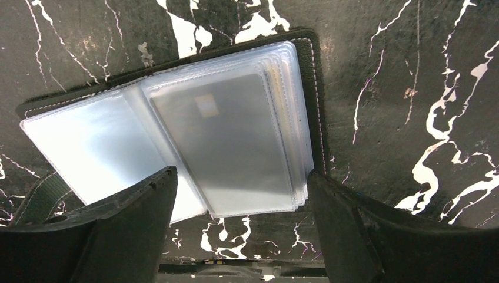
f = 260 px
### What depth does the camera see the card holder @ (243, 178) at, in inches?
It's 5.6in away.

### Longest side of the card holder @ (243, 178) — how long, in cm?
15.1cm.

